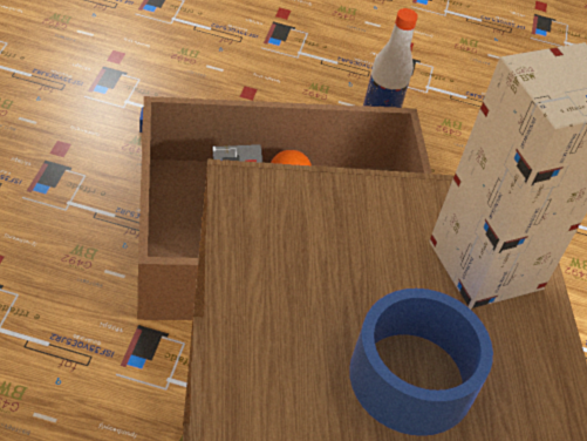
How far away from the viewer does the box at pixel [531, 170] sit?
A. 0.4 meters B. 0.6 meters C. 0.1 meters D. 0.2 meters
B
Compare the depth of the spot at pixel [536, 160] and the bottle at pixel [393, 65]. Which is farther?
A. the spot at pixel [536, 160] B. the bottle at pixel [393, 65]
B
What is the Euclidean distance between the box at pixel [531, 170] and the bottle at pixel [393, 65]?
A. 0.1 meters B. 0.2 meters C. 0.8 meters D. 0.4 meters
C
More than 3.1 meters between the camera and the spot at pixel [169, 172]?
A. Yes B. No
B
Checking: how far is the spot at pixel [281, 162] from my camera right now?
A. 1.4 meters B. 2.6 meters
A
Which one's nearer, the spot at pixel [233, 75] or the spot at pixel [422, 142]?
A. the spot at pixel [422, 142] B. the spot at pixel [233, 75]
A
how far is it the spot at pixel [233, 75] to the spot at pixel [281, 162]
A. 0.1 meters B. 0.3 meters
B
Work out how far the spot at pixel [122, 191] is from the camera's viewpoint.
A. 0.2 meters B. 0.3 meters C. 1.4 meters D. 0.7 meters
C
